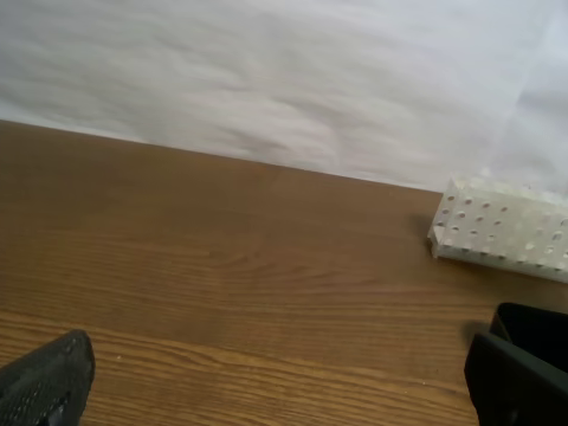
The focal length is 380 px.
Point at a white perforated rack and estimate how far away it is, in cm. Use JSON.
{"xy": [504, 226], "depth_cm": 45.2}
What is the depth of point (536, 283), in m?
0.448
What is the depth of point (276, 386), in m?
0.285
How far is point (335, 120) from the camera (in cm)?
58.8
